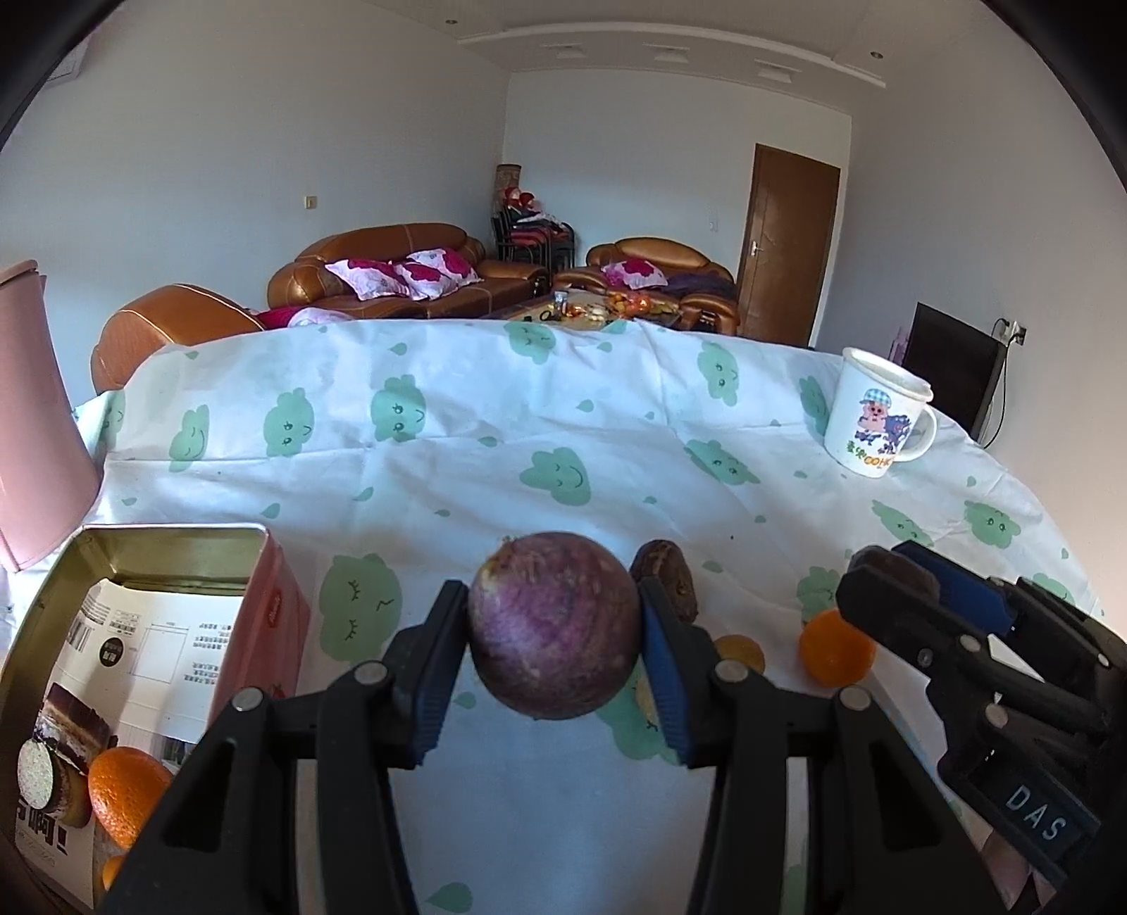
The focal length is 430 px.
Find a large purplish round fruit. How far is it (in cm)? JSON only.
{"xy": [553, 604], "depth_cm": 9.2}
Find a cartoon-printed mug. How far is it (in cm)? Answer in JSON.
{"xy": [882, 402], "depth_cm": 27.8}
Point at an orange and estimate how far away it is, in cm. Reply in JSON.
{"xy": [835, 652], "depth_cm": 14.7}
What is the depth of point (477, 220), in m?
3.671
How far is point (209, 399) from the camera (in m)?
0.270
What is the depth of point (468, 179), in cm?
330.4
